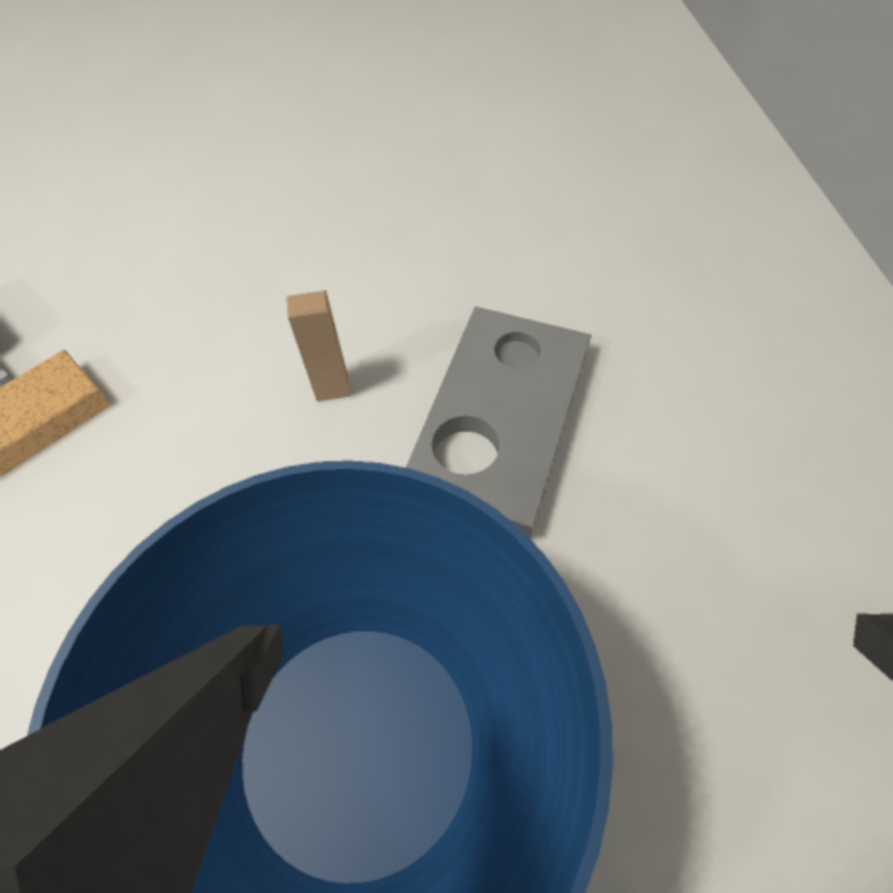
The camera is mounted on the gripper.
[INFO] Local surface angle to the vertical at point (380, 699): 90 degrees
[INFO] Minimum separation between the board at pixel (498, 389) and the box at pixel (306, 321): 0.04 metres
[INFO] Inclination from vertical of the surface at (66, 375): 90 degrees
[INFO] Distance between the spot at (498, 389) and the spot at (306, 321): 0.08 metres
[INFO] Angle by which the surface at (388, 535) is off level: 67 degrees
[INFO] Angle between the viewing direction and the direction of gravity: 30 degrees
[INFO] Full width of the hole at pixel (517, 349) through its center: 0.02 metres
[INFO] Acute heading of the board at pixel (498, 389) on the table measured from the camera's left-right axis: 71 degrees
